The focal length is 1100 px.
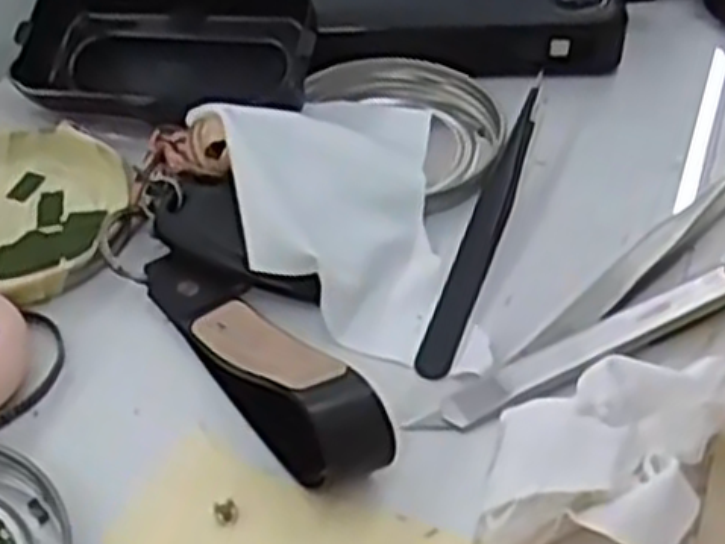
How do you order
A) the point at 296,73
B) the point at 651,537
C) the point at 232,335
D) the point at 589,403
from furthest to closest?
the point at 296,73 → the point at 232,335 → the point at 589,403 → the point at 651,537

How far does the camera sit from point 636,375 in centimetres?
28.5

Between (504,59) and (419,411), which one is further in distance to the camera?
(504,59)

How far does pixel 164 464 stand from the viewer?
289mm

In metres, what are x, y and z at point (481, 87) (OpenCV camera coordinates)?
(0.045, -0.070, 0.415)

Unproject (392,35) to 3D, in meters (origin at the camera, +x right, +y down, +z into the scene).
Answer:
(0.011, -0.086, 0.399)

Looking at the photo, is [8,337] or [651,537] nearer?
[651,537]

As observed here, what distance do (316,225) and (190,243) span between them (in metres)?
0.038

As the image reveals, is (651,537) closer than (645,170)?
Yes

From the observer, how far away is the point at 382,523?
276 mm

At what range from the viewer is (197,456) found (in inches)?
11.47

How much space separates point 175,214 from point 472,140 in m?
0.116

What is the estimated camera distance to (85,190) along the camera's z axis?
1.213 feet

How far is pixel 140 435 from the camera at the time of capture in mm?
296

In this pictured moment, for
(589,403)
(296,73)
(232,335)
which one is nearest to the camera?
(589,403)

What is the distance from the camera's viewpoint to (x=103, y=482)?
0.286 metres

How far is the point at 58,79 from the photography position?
1.337ft

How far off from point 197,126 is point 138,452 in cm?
10.7

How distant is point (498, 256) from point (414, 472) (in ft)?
0.285

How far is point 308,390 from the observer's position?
27.3cm

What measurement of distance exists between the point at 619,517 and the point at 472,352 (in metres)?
0.073

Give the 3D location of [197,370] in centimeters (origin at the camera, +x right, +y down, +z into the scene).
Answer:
(-4.7, 2.8, 31.1)

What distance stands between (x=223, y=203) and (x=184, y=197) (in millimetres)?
14
